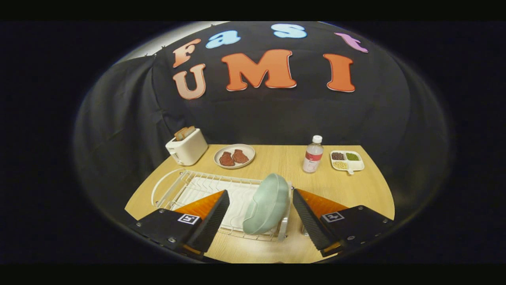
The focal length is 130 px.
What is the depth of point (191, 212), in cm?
8.3
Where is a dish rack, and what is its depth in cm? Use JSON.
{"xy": [195, 184], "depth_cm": 47.9}
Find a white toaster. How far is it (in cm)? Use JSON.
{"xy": [187, 149], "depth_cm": 55.6}
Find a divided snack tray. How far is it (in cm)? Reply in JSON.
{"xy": [355, 164], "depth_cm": 45.1}
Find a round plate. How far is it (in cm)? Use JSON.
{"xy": [248, 151], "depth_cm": 67.7}
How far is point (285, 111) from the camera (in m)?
0.621
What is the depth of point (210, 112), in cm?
72.0
